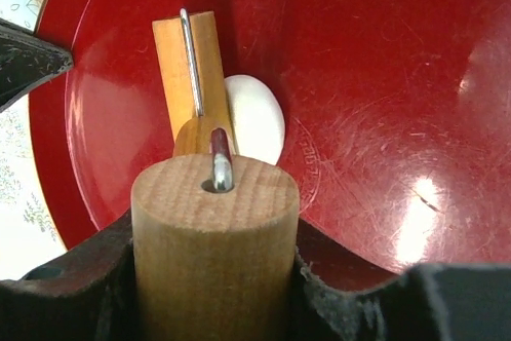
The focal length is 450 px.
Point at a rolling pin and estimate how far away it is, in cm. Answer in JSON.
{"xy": [214, 200], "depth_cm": 8.4}
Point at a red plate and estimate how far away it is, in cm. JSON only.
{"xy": [401, 15], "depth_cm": 19.5}
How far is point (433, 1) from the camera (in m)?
0.19
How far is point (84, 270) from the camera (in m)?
0.07
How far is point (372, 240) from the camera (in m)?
0.23
